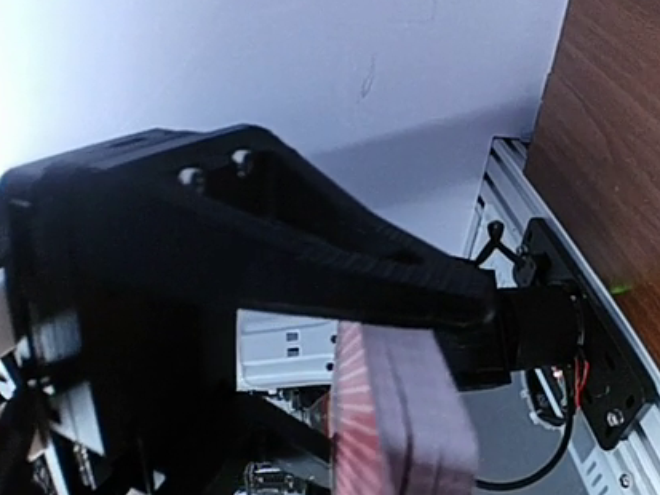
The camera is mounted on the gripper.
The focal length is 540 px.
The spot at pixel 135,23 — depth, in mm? 426 millimeters.
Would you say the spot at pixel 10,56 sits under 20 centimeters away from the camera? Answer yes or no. no
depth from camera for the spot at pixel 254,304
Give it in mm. Estimated at 96 millimeters.
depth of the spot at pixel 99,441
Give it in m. It's 0.112 meters away.
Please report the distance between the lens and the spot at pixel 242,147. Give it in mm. Its depth is about 125 millimeters.
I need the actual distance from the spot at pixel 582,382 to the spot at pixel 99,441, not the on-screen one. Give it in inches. It comes to 13.5 inches.
